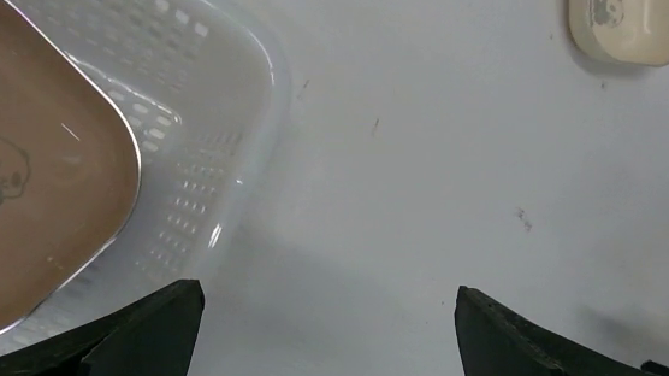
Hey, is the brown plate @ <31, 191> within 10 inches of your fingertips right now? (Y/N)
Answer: Y.
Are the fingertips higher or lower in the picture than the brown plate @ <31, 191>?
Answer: Lower.
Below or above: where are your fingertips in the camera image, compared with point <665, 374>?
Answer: Above.
